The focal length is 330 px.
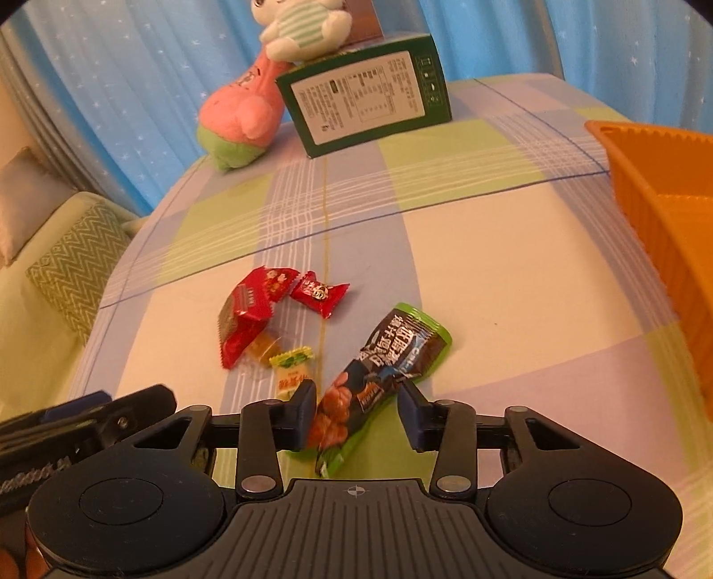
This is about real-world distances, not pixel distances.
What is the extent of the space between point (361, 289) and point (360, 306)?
0.052 ft

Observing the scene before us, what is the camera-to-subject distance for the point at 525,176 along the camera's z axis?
273 mm

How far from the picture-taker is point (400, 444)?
0.171 metres

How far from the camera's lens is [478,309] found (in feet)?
0.679

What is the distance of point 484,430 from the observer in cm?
8.4

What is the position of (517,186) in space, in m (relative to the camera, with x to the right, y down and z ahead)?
(0.149, -0.112, 0.268)

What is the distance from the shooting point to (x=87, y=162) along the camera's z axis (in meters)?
0.934

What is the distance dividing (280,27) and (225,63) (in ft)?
1.462

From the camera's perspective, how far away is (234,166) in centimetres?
48.1

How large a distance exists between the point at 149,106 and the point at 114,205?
50.1cm

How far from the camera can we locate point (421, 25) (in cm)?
45.8

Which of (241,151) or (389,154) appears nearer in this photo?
(389,154)

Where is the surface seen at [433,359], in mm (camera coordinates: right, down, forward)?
(45, 29, 187)

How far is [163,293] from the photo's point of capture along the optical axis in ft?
1.102

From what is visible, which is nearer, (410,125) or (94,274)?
(410,125)

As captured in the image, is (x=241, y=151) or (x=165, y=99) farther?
(x=165, y=99)

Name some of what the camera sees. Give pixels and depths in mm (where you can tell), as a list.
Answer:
- green cardboard box (369, 95): 356 mm
- small red candy (319, 292): 235 mm
- large red foil packet (245, 316): 214 mm
- small yellow-green candy (292, 369): 208 mm
- orange plastic basket (645, 177)

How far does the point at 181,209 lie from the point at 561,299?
523 millimetres
